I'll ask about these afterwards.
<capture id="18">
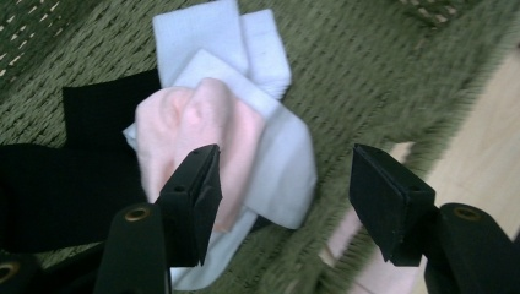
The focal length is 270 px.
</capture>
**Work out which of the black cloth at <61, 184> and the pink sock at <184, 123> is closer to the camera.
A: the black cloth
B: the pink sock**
B

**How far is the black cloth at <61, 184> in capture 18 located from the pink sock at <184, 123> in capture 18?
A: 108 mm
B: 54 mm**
A

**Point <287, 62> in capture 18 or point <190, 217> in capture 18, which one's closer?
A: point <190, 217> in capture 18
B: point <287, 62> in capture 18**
A

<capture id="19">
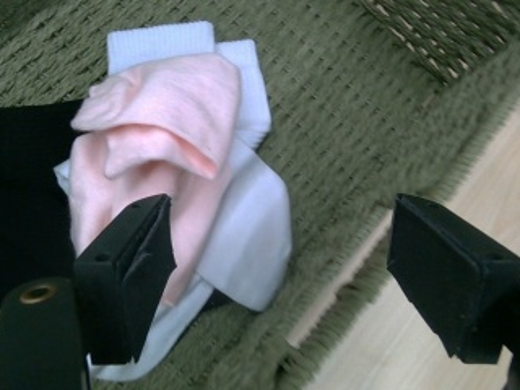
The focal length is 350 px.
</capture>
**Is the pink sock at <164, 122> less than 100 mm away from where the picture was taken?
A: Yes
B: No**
B

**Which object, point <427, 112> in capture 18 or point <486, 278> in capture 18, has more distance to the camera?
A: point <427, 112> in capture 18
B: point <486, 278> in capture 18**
A

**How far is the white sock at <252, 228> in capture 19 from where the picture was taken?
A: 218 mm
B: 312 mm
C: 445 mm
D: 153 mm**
A

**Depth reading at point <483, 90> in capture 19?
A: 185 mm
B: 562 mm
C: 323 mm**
A

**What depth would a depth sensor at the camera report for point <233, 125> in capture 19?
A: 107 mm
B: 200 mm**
B

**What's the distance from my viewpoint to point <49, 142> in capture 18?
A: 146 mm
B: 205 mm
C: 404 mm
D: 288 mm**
B

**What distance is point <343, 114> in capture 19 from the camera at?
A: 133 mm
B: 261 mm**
B

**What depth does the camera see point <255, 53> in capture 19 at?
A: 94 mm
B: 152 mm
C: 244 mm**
C

